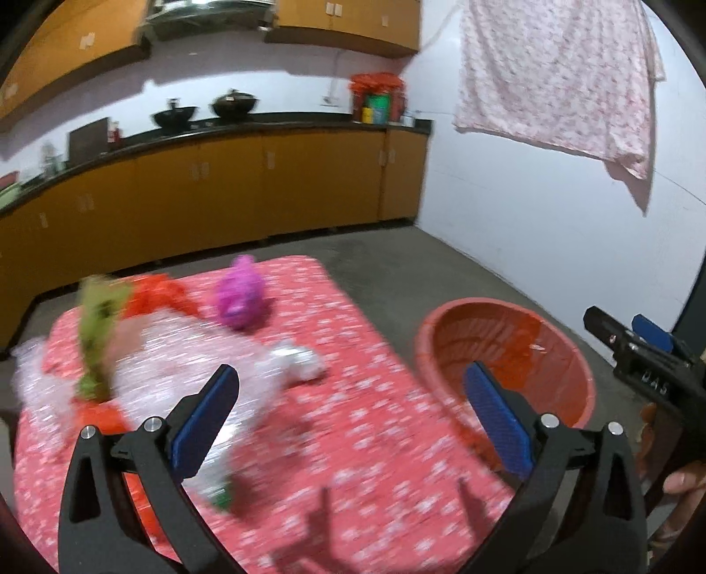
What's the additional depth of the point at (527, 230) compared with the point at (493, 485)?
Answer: 1.05 m
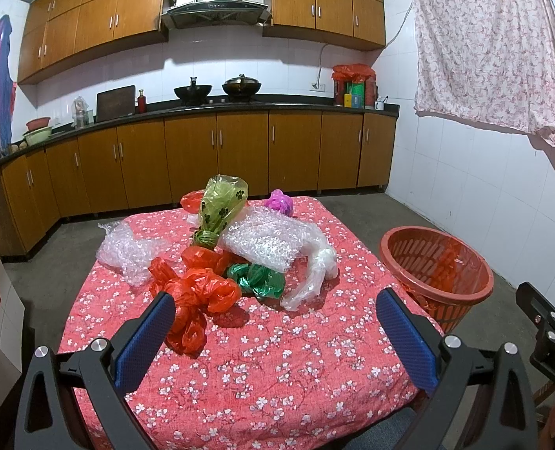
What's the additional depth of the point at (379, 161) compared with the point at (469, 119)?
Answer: 0.91 m
